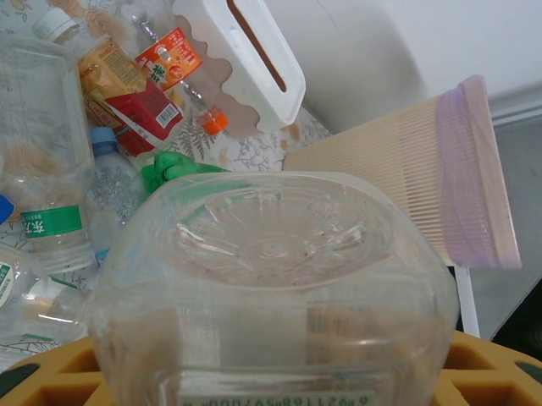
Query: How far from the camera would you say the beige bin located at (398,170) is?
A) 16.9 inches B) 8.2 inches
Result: A) 16.9 inches
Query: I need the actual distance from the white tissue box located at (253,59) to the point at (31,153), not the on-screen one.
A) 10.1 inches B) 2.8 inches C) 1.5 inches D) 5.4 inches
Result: A) 10.1 inches
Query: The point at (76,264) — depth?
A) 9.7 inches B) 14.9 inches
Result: A) 9.7 inches
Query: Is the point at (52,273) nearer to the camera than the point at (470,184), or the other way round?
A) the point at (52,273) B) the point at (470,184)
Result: A) the point at (52,273)
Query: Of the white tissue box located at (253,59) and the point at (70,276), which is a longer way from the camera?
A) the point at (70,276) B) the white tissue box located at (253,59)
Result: B) the white tissue box located at (253,59)
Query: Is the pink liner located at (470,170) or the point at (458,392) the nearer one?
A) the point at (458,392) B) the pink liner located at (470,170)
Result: A) the point at (458,392)
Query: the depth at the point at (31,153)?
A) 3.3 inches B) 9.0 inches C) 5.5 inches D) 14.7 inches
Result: B) 9.0 inches
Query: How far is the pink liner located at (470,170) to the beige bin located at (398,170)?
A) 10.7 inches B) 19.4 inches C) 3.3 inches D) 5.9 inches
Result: C) 3.3 inches
